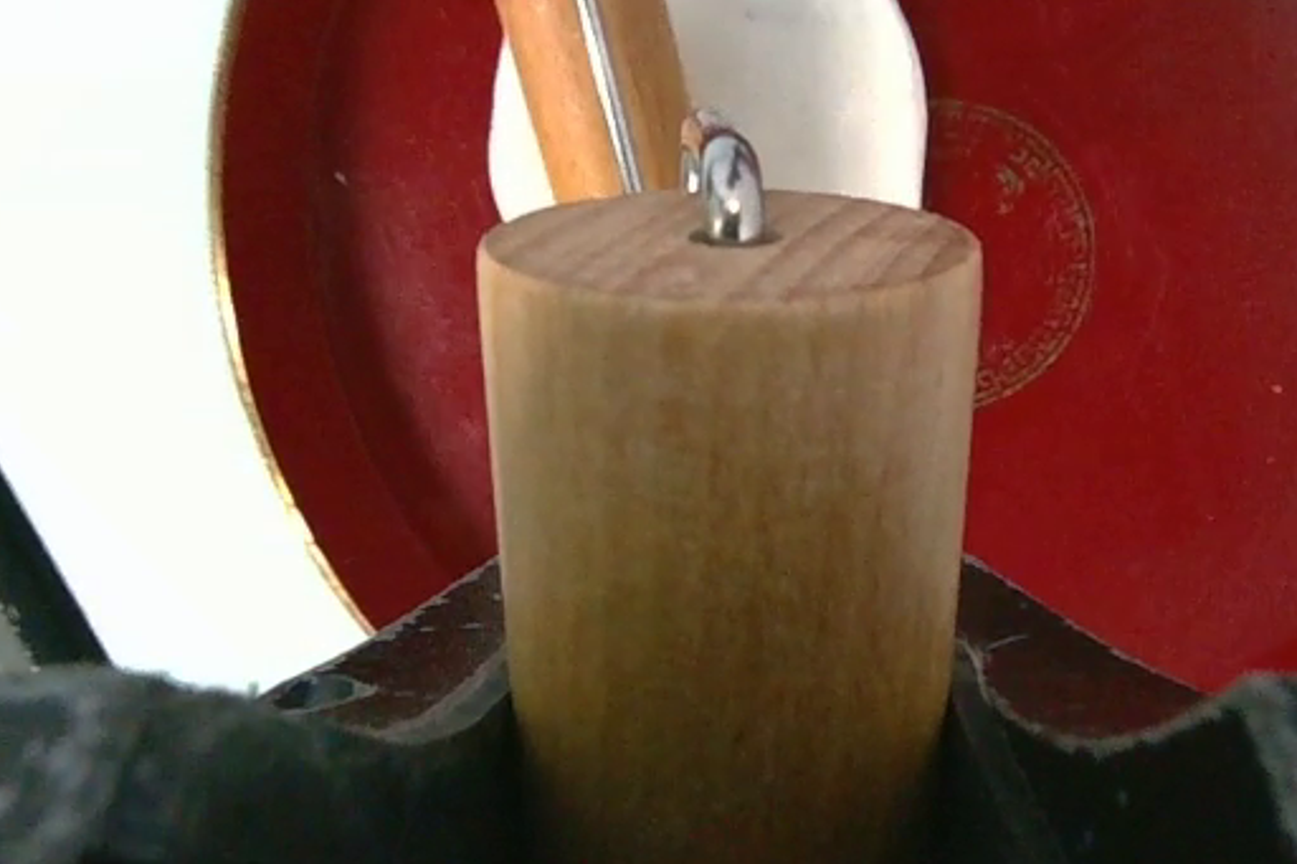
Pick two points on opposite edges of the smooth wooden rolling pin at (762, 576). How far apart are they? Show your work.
Real size ≈ 3.4 cm
Opposite edges: (505, 576), (956, 576)
Apparent size = 956 − 505 = 451 px
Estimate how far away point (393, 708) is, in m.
0.071
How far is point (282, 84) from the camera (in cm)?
22.4
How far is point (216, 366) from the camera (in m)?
0.261
